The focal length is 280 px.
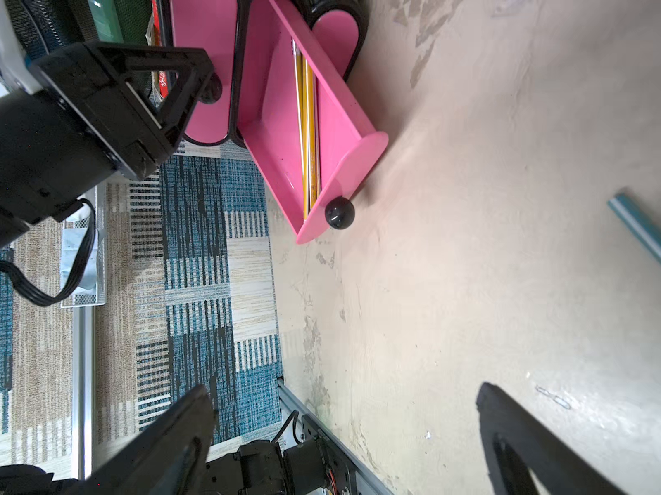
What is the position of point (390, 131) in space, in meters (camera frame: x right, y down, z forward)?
(0.058, -0.105, 0.265)

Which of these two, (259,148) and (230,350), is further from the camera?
(230,350)

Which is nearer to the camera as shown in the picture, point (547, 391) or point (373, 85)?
point (547, 391)

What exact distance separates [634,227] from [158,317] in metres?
0.800

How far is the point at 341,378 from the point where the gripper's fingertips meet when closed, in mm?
330

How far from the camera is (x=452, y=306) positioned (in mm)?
212

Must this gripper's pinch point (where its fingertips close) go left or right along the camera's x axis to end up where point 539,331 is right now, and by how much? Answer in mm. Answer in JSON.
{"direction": "right", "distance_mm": 116}

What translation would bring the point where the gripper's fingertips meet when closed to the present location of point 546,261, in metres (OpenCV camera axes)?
(0.116, -0.043, 0.055)

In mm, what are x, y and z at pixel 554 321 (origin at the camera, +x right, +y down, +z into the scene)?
(125, 38, 149)

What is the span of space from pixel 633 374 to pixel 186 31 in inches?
14.77

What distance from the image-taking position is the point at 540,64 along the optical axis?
14.6cm

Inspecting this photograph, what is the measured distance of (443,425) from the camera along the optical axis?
0.752 feet

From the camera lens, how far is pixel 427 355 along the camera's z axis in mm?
241

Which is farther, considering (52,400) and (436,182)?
(52,400)

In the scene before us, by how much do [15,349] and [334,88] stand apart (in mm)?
777

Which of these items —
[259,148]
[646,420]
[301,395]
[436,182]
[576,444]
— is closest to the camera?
[646,420]

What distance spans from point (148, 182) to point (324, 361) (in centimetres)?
60.5

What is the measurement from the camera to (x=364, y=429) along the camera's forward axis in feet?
1.152

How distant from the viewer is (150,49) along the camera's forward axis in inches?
7.34

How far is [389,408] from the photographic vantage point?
0.299 m

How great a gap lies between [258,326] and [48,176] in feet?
2.132

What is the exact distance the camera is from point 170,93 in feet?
0.676

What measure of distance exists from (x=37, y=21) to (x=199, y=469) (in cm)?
59.7

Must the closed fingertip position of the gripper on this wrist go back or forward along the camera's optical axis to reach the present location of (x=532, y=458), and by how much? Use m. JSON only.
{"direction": "back", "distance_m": 0.028}

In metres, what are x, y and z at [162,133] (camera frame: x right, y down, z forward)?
(-0.111, -0.071, 0.190)

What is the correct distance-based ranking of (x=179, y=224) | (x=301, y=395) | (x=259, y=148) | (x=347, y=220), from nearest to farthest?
(x=347, y=220) → (x=259, y=148) → (x=301, y=395) → (x=179, y=224)

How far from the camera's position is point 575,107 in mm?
134
